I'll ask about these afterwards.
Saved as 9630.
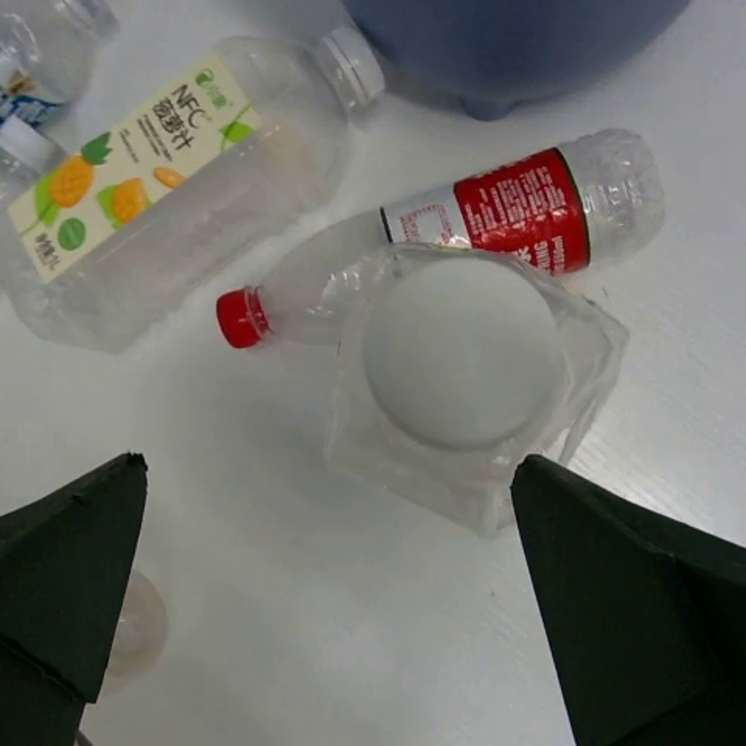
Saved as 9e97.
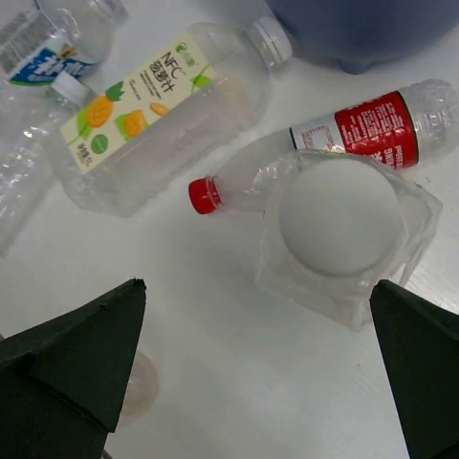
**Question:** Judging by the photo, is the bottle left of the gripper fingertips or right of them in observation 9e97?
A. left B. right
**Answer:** B

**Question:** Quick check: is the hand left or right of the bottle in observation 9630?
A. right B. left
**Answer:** B

